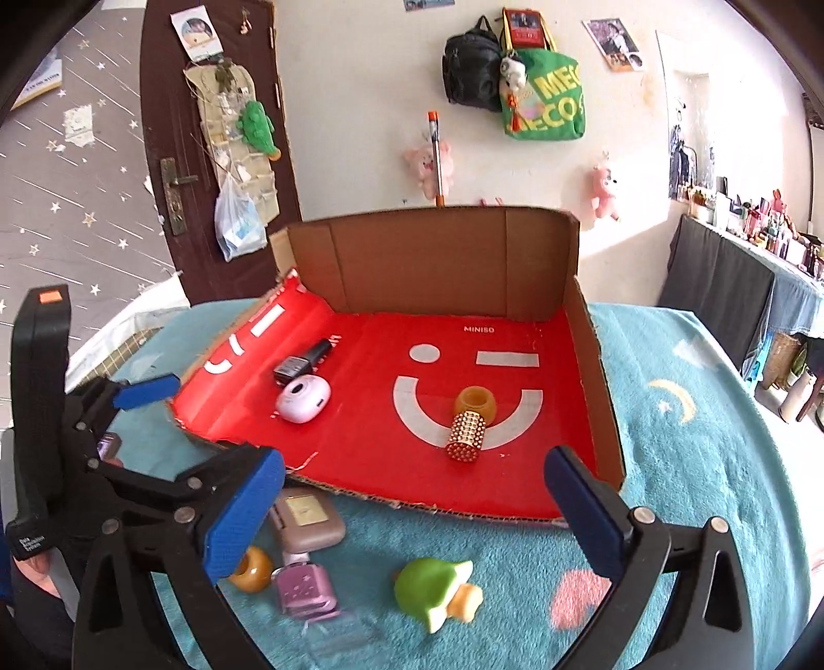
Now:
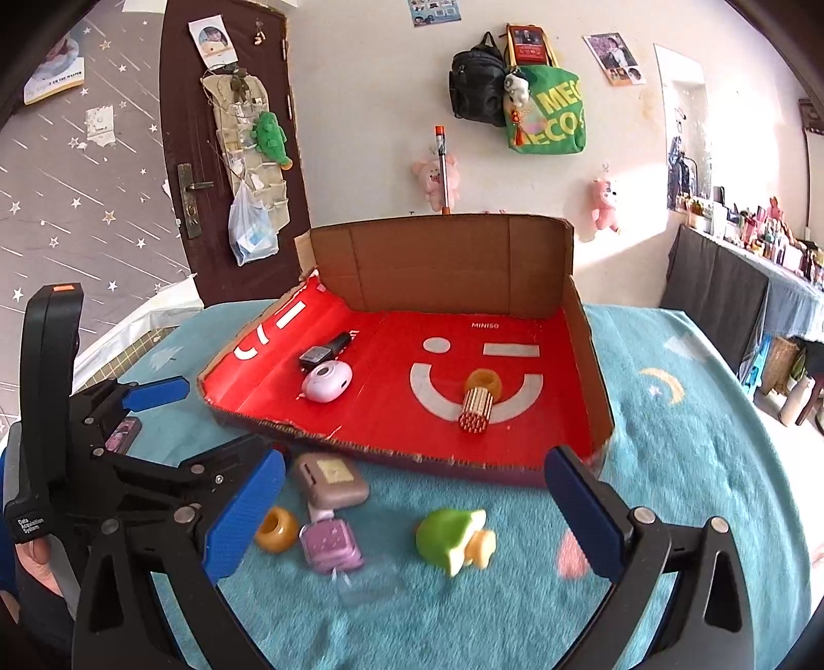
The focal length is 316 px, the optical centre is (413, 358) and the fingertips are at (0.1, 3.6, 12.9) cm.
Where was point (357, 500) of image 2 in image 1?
[333, 541]
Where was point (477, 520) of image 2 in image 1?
[462, 573]
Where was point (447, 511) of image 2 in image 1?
[430, 560]
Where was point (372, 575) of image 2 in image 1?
[349, 623]
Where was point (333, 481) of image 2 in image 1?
[305, 523]
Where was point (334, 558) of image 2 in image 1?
[307, 607]
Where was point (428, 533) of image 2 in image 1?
[408, 587]
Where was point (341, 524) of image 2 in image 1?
[314, 570]
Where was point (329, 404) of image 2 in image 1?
[305, 425]
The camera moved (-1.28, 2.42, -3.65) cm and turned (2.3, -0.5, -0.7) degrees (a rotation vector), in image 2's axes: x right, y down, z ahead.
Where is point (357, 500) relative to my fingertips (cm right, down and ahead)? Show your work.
Match in image 1: (333, 541)
Lens distortion: too large to triangulate
Depth by eye ~ 20.9 cm
Right of the camera ~ -4.0 cm
Down from the camera ~ 10.2 cm
From the fingertips = (right, down, depth) - fingertips = (-4.0, 10.2, 20.9) - (0.1, 3.6, 12.9) = (-4.1, 6.6, 8.0) cm
Would the fingertips close on that exact spot? no
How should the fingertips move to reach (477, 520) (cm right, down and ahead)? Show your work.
Match in image 1: (462, 573)
Lens distortion: too large to triangulate
Depth by eye ~ 17.0 cm
Right of the camera ~ 3.9 cm
Down from the camera ~ 9.8 cm
From the fingertips = (right, down, depth) - fingertips = (3.9, 9.8, 17.0) - (0.1, 3.6, 12.9) = (3.8, 6.2, 4.1) cm
Would the fingertips close on that exact spot? no
